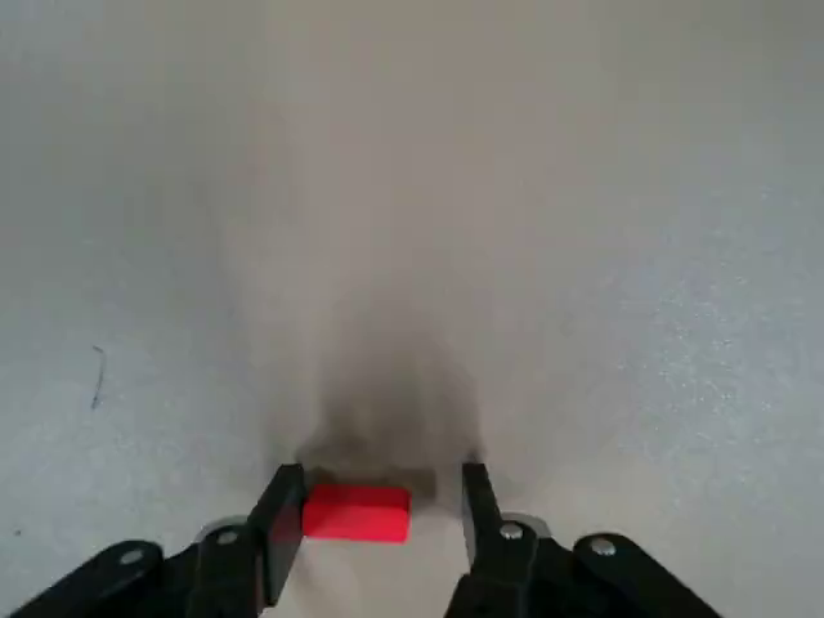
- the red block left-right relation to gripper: left
